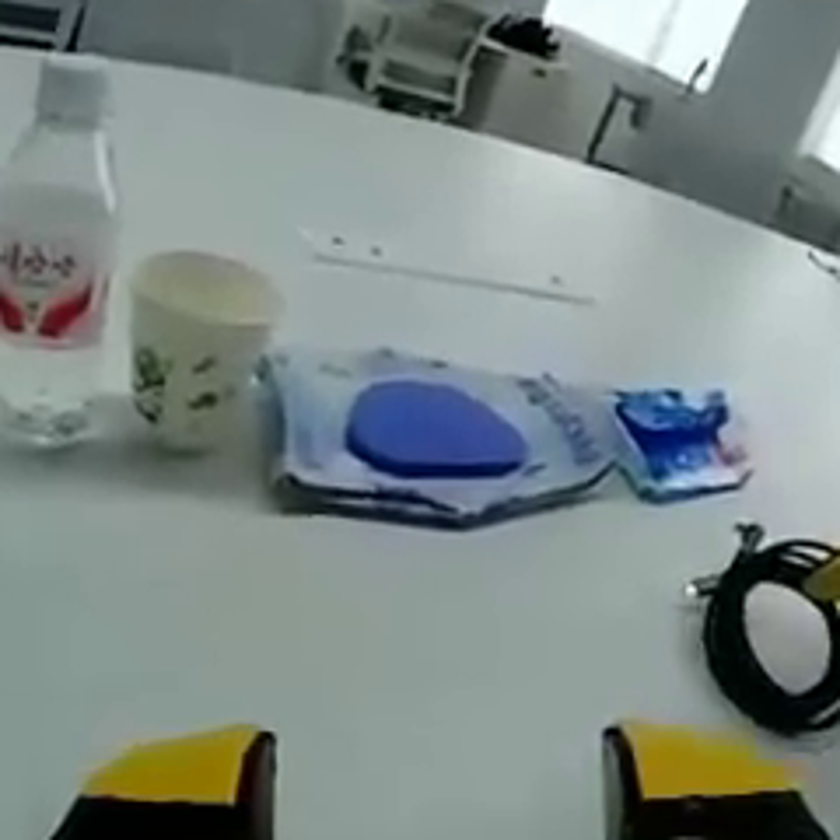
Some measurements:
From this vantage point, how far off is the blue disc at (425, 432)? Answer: Around 16.1 in
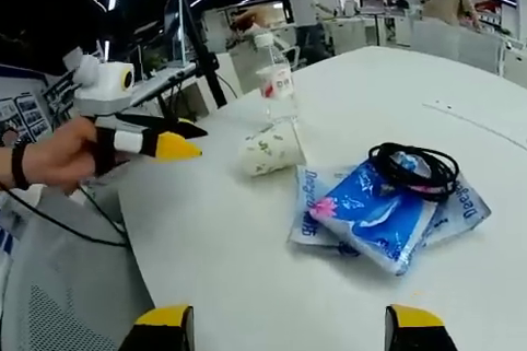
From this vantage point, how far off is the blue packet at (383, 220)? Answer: Around 7.4 in
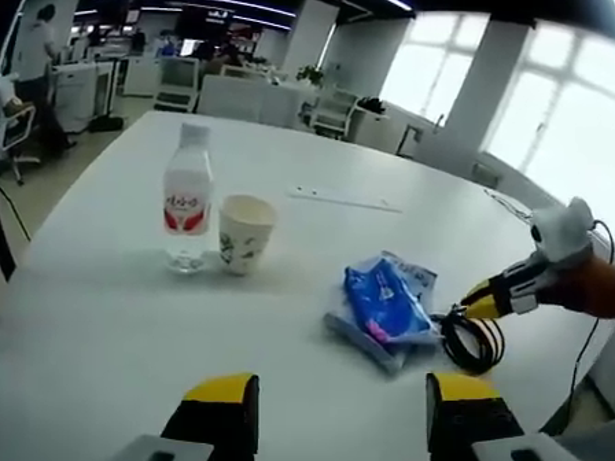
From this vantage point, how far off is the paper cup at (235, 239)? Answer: Around 12.3 in
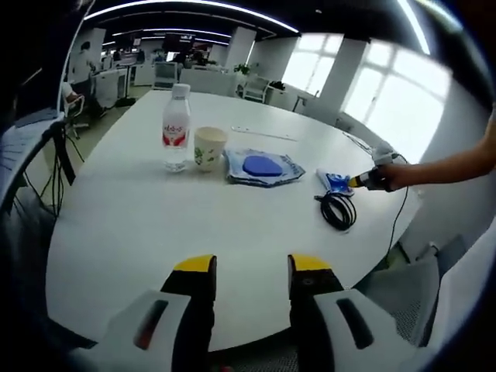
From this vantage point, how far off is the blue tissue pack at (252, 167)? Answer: Around 15.4 in
